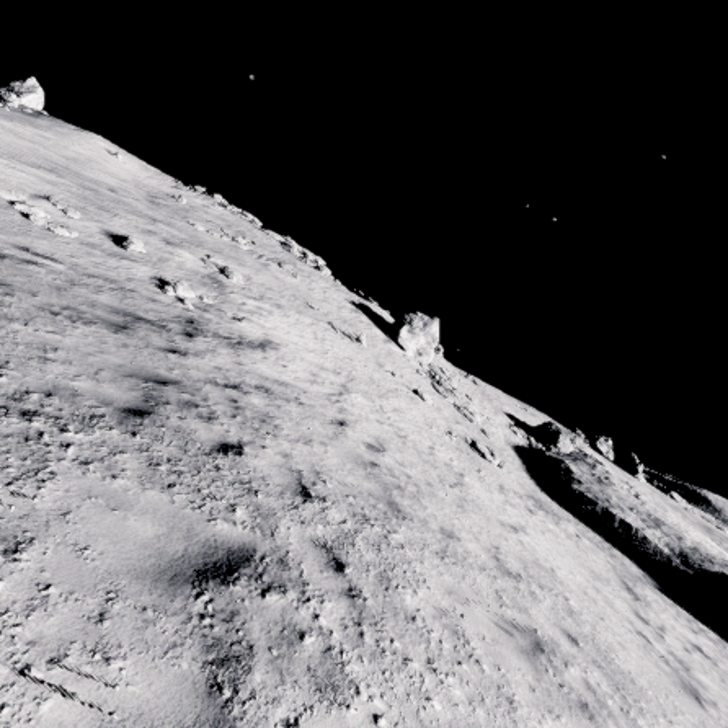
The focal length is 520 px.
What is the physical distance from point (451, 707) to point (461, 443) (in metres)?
19.2

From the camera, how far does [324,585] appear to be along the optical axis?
471 cm

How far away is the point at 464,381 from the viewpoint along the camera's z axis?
41.6m

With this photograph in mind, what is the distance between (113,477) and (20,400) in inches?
52.0

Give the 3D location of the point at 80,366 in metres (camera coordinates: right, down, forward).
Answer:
(-3.62, 0.02, 6.44)

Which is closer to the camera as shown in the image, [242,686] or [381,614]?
[242,686]

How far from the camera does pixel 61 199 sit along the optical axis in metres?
17.0

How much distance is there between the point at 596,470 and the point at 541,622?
1125 inches

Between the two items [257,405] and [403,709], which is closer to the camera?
[403,709]

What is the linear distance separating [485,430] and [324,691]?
28850 millimetres

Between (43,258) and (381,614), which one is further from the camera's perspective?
(43,258)

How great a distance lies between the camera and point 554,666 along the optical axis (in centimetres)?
618

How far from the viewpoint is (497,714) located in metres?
4.49

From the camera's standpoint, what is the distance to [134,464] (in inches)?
190

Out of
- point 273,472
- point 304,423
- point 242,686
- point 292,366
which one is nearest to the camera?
point 242,686

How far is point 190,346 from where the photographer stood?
10928mm

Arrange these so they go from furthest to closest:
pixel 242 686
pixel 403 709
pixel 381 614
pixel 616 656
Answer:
pixel 616 656 > pixel 381 614 > pixel 403 709 > pixel 242 686

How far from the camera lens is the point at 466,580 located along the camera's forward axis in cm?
708

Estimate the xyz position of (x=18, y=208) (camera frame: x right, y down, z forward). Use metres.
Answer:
(-9.67, -4.36, 13.61)

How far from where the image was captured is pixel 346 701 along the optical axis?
141 inches

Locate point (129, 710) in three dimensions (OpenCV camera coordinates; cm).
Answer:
(-115, 168, 264)

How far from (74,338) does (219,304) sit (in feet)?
33.0

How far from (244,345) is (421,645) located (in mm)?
10713
